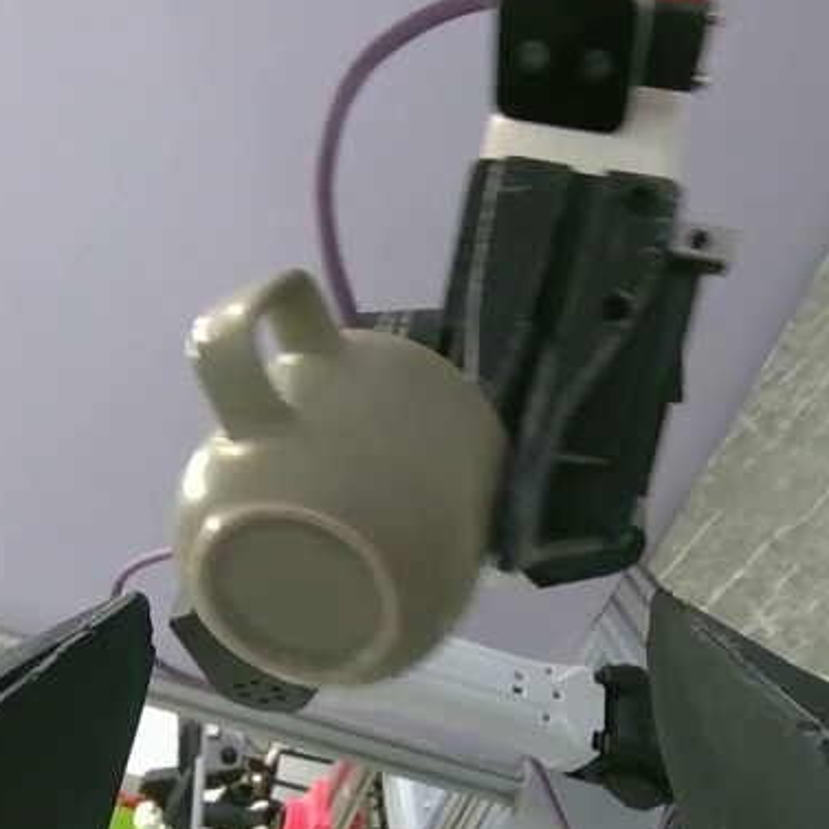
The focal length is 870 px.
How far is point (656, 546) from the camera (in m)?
0.906
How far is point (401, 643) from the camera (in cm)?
16.0
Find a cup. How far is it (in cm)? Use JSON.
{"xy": [333, 509], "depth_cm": 15.0}
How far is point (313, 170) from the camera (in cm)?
73.8
